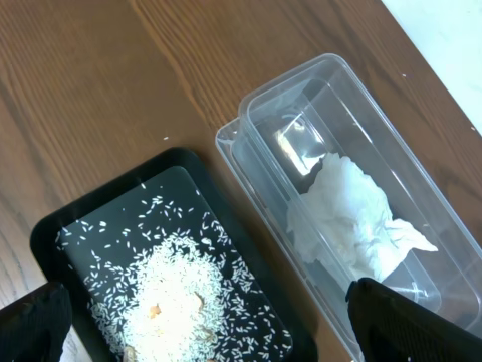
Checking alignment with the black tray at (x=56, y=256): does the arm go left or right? Left
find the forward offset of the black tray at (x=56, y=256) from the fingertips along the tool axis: ~0.204 metres
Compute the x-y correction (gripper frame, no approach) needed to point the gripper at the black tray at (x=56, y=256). 0.160 metres to the left, 0.152 metres down
